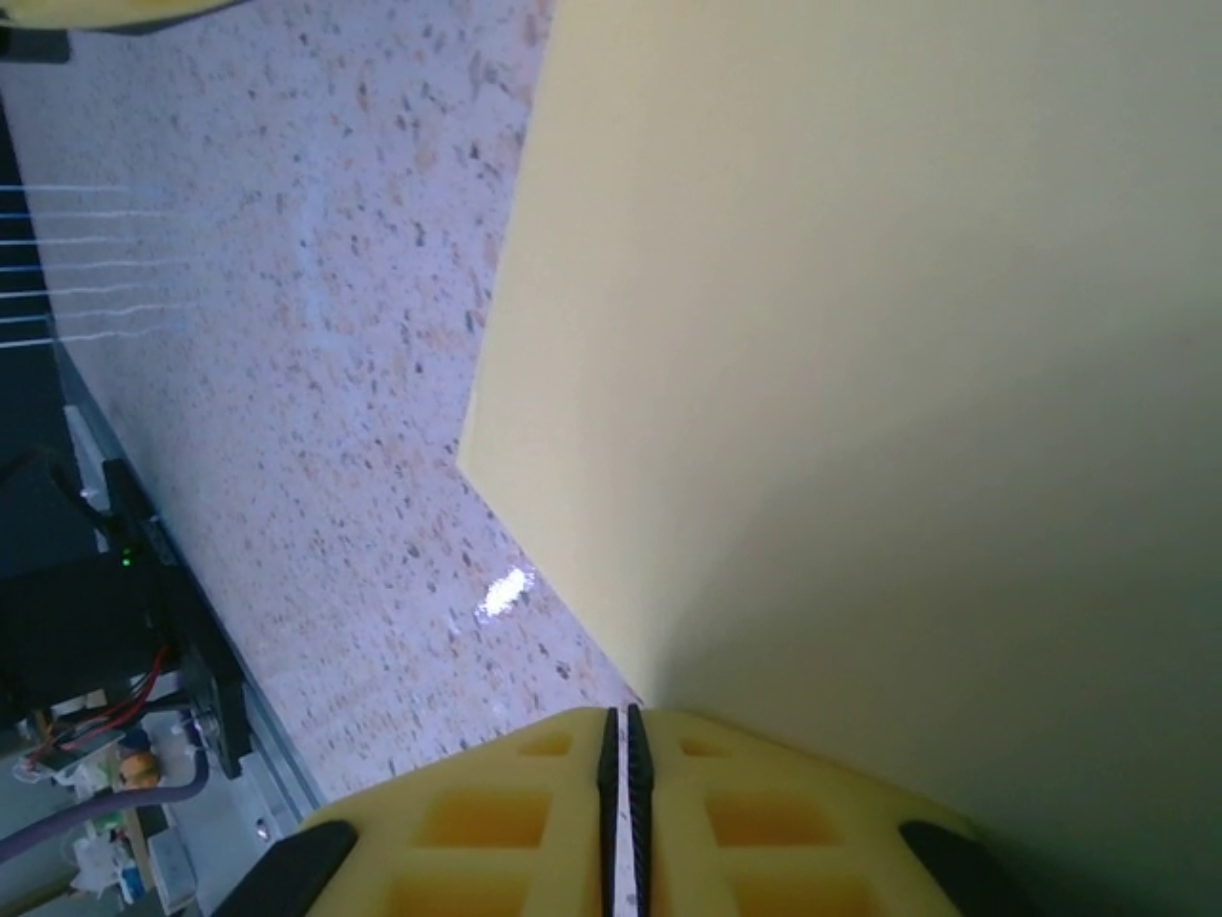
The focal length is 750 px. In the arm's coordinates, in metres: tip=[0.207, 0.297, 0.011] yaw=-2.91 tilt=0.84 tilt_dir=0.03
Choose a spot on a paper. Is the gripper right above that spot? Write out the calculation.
Paper: at (846, 415)
Spot straight below the gripper: (656, 724)
Error right in the picture ~ 0.023 m
Error up in the picture ~ 0.046 m
Picture right, in the arm's axes = (cos(yaw), sin(yaw)) = (cos(-2.91), sin(-2.91)) = (-0.973, -0.230)
Picture up, in the arm's axes = (-sin(yaw), cos(yaw)) = (0.230, -0.973)
Move = error right * picture right + error up * picture up = 0.023 * (-0.973, -0.230) + 0.046 * (0.230, -0.973) = (-0.012, -0.050) m
Goal = tip + move = (0.207, 0.297) + (-0.012, -0.050) = (0.195, 0.247) m
Length of the move = sqrt((-0.012)**2 + (-0.050)**2) = 0.051 m
Lined up (within 0.02 m)? 0.051 >= 0.02, so no
